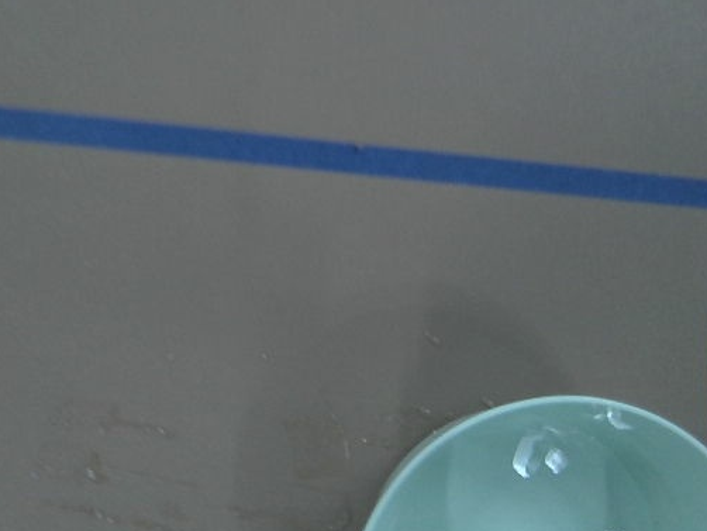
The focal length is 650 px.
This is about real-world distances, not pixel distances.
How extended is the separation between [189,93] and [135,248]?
0.056 meters

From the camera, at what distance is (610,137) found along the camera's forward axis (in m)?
0.234

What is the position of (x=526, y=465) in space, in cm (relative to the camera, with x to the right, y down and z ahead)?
(5.7, 6.6, 21.6)

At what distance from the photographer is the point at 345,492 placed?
223mm

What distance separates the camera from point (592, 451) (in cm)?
21.6

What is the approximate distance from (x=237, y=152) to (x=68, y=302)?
75 millimetres

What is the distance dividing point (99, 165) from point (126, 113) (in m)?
0.020

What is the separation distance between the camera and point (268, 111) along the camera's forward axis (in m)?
0.225

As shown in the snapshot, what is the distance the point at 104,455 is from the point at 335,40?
16.1cm

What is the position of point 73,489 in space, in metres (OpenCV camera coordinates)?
(-0.092, 0.074, 0.215)

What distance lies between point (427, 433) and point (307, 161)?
103 mm

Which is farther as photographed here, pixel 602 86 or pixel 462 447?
pixel 602 86

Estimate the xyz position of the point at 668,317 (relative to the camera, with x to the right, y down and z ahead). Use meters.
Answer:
(0.112, 0.019, 0.233)

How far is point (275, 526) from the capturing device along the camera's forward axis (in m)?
0.219

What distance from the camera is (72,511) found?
0.704 feet

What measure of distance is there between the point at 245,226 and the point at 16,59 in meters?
0.094

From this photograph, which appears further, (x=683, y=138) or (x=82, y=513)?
(x=683, y=138)

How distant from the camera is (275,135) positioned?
8.85 inches

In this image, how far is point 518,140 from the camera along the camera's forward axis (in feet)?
0.758

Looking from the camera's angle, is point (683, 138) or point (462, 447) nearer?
point (462, 447)

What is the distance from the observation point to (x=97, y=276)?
218 mm
